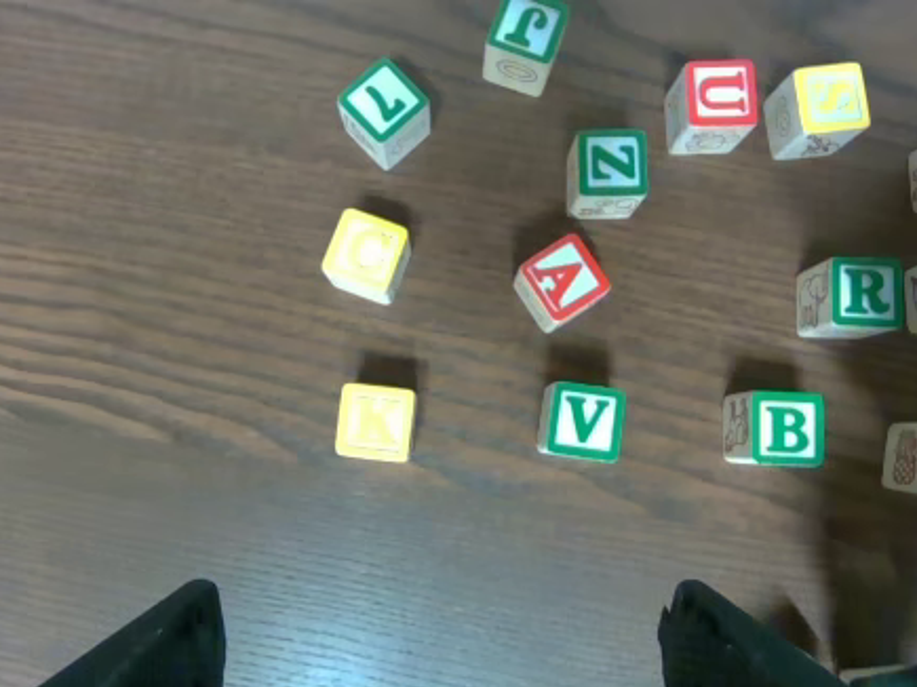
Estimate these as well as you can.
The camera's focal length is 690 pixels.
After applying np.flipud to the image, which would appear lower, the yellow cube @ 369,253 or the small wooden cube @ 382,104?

the small wooden cube

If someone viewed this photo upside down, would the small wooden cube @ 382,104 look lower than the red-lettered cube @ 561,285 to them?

yes

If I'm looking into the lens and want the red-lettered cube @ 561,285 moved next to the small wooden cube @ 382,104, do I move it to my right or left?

right

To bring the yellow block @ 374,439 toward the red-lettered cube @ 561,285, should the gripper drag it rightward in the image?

yes

